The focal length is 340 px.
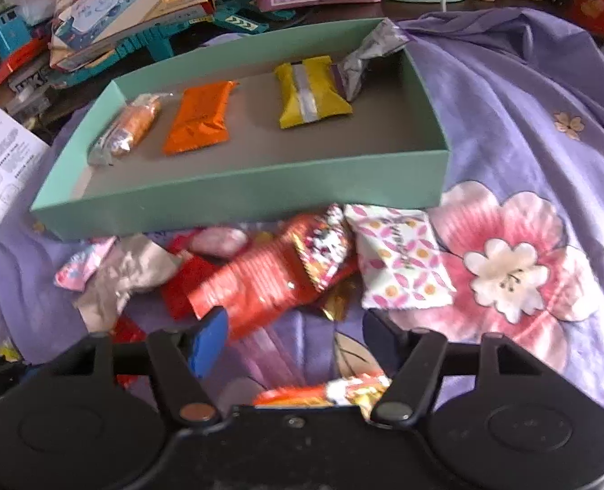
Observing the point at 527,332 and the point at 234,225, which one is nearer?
the point at 527,332

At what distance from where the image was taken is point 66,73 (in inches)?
17.48

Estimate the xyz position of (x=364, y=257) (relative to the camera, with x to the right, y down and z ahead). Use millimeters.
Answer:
(40, 8, 210)

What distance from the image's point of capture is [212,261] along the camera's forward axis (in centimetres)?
24.3

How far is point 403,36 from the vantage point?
0.860ft

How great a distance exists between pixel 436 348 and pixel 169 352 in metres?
0.069

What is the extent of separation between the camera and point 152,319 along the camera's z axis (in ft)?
0.763

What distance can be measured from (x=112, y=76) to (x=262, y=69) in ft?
1.133

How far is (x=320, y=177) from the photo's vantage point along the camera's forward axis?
21.8 centimetres

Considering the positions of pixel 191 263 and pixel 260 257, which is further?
pixel 191 263

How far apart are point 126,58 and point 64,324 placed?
20.38 inches

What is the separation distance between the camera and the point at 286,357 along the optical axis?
20.2 cm

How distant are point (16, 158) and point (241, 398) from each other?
25.26 inches

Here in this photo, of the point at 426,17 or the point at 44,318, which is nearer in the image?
the point at 44,318

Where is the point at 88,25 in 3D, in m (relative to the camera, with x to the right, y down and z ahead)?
(-0.359, -0.368, 0.386)

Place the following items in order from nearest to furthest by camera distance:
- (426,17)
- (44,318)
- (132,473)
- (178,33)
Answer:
(132,473) < (44,318) < (426,17) < (178,33)

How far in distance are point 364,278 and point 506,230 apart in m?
0.119

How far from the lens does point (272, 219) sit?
0.852 feet

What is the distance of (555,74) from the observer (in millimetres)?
297

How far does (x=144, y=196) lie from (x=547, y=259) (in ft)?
1.014

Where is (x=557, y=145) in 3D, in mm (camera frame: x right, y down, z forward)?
(252, -95, 246)

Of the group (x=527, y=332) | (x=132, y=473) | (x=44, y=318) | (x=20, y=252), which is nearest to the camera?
(x=132, y=473)

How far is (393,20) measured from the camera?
417mm
